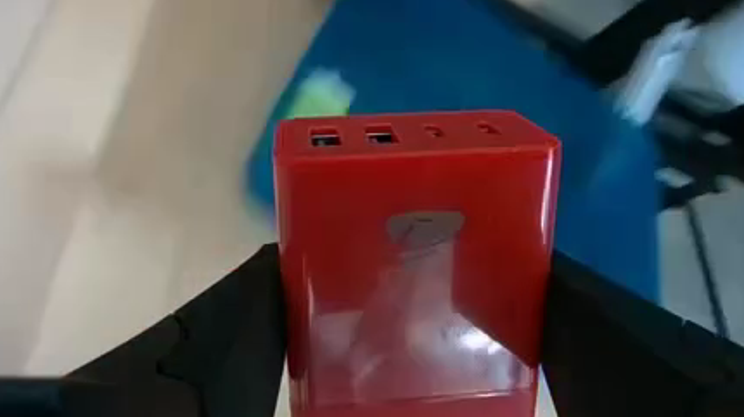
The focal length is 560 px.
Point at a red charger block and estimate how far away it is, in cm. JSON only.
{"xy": [416, 192], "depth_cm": 8.5}
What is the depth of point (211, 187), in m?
0.29
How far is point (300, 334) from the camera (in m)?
0.09
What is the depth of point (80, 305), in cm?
23.9
